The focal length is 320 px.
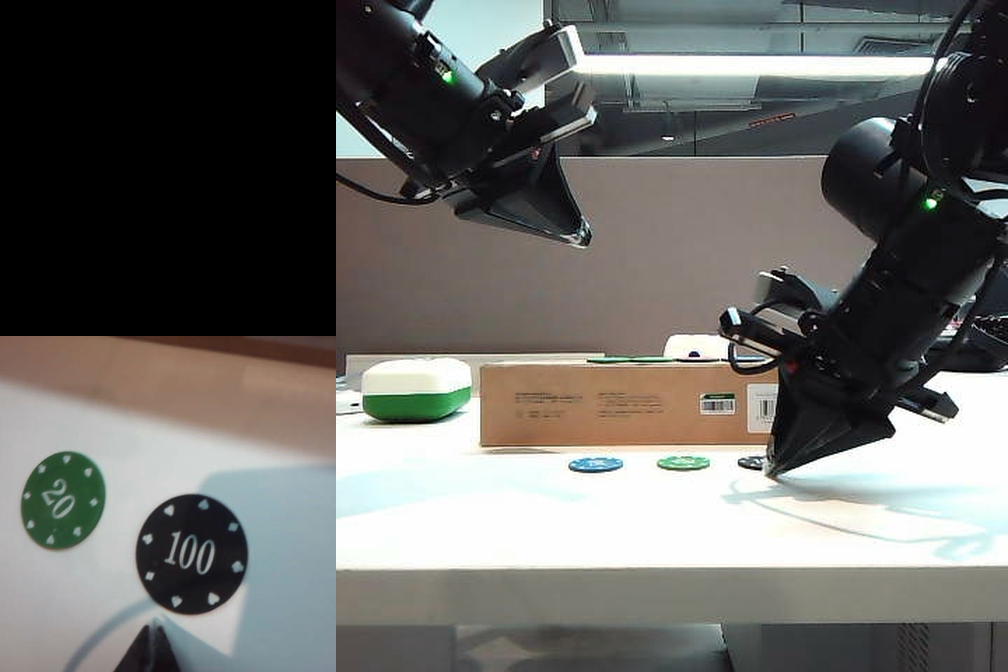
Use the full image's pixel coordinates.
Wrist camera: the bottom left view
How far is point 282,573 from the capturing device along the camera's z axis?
9.6cm

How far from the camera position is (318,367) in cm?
9.9

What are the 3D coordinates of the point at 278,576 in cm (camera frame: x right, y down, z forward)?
(3.4, 2.2, 9.6)

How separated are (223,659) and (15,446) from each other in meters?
0.121

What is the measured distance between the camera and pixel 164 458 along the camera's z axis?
11.6 centimetres

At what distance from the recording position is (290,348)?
0.317 feet

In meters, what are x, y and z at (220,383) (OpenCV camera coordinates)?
(0.018, -0.042, 0.111)

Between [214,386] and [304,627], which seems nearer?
[304,627]

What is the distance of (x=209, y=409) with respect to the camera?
0.366ft

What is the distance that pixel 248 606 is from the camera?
0.098 m

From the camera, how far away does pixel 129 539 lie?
4.60 inches

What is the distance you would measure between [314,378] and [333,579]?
0.062m

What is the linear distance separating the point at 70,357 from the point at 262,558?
0.114 m

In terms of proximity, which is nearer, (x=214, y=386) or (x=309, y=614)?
(x=309, y=614)

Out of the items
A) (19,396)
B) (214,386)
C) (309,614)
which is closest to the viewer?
(309,614)

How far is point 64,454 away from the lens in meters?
0.132

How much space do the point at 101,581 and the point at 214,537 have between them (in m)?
0.046

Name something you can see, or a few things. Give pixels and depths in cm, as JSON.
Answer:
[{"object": "chip", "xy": [192, 553], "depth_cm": 10.7}]
